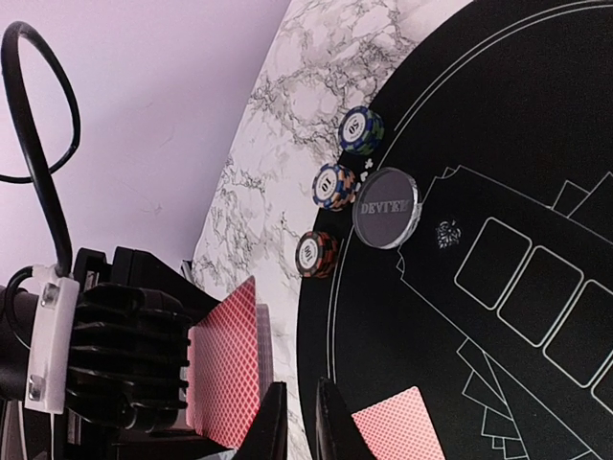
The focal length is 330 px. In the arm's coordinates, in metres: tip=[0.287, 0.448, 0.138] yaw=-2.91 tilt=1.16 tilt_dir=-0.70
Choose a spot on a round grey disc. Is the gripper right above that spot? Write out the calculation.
Round grey disc: pixel (388, 206)
Going straight down, the gripper lands at: (302, 395)
Offset right in the picture ≈ -0.046 m, after correcting for the viewing angle (in raw pixels, the point is right of the landing spot)
Offset up in the picture ≈ 0.113 m
Picture right, in the arm's axes = (cos(yaw), sin(yaw)) = (cos(-2.91), sin(-2.91)) = (-0.973, -0.230)
Picture up, in the arm's axes = (-sin(yaw), cos(yaw)) = (0.230, -0.973)
Move = offset right × picture right + offset up × picture up = -0.046 × (-0.973, -0.230) + 0.113 × (0.230, -0.973) = (0.071, -0.099) m
Goal = tip + move = (0.287, 0.448) + (0.071, -0.099) = (0.358, 0.349) m
Length of the move = √(0.071² + (-0.099)²) = 0.122 m
Lined up (within 0.02 m)? 0.122 ≥ 0.02, so no
